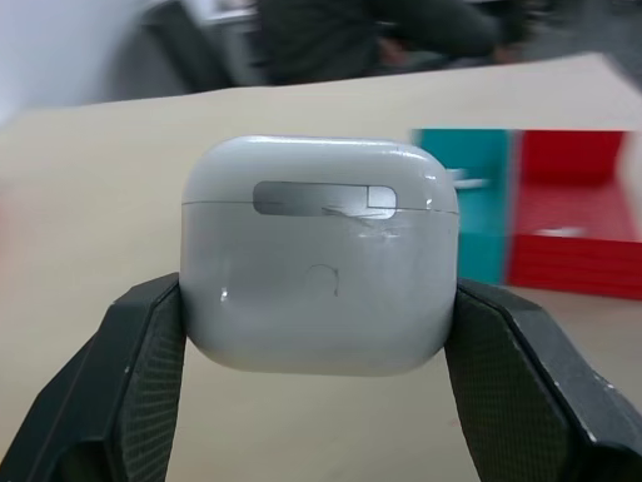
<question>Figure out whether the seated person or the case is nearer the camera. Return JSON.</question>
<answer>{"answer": "case"}</answer>
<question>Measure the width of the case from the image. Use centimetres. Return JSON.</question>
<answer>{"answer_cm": 5.2}</answer>
